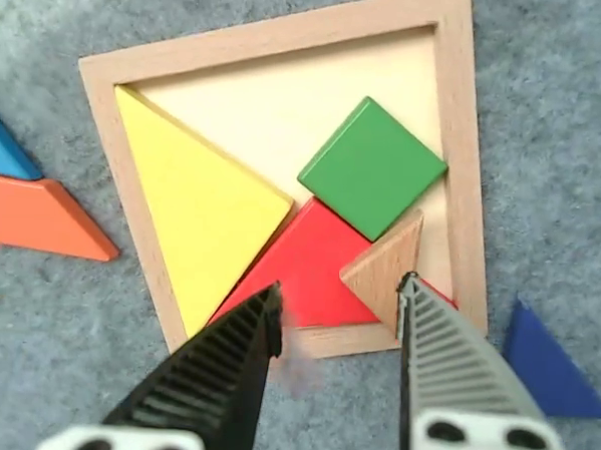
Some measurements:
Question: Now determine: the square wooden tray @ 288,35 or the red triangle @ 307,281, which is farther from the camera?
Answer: My answer is the red triangle.

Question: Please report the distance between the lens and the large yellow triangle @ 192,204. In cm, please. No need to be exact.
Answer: 15 centimetres from the camera.

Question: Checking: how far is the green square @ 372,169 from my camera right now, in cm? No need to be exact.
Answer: 15 centimetres or so.

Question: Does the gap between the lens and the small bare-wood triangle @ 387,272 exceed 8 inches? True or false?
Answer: False

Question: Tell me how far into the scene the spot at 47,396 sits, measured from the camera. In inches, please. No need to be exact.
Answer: Close to 8 inches.

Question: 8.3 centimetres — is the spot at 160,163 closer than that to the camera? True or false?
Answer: False

